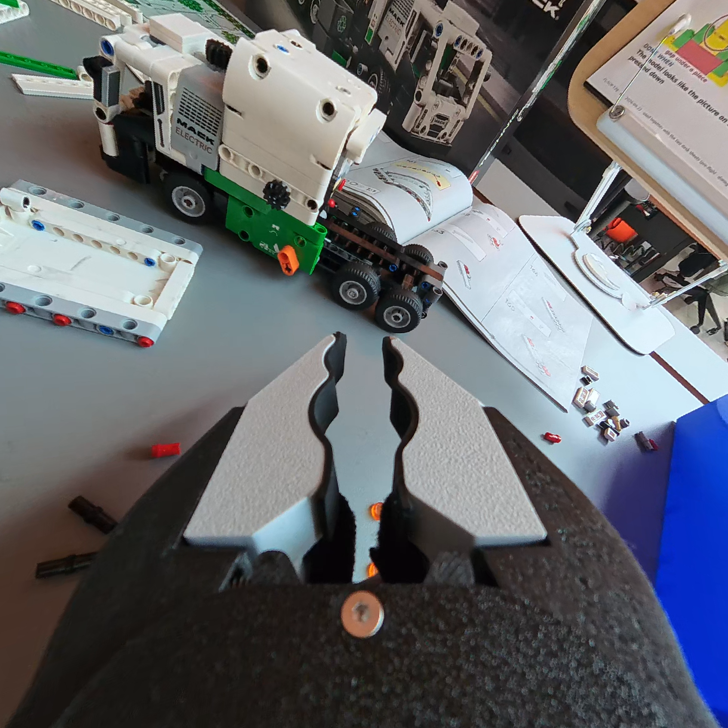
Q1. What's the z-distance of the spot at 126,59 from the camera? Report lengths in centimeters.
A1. Approximately 16.0 centimeters

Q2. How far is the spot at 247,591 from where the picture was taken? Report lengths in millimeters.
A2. Approximately 51 millimeters

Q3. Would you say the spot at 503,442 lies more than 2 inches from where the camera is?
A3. Yep

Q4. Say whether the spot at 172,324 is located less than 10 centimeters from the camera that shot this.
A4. Nope

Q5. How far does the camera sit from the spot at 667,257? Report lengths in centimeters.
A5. Approximately 152.3 centimeters

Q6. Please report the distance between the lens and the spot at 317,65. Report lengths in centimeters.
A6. Approximately 17.1 centimeters

